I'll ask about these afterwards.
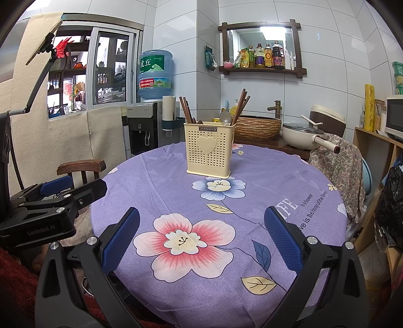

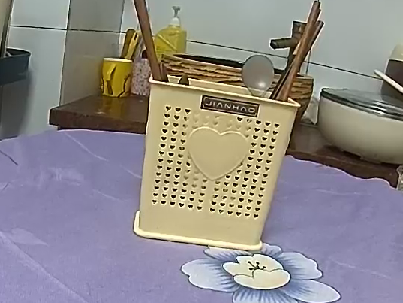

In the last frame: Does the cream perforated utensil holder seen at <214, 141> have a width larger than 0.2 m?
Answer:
no
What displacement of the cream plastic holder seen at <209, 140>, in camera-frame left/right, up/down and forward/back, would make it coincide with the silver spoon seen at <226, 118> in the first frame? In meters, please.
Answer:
right 0.053 m, up 0.074 m, forward 0.024 m
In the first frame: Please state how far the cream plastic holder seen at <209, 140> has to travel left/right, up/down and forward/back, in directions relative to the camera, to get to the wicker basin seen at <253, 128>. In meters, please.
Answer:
right 0.300 m, up 0.150 m, forward 0.467 m
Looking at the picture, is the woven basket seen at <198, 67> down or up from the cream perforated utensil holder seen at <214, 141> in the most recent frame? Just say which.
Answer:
up
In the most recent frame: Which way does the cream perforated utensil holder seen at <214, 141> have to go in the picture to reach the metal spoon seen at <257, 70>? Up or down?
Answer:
up
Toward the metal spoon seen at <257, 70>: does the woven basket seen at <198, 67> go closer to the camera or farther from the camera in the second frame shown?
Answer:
closer
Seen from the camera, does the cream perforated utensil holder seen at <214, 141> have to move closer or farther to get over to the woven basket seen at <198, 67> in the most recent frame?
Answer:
farther
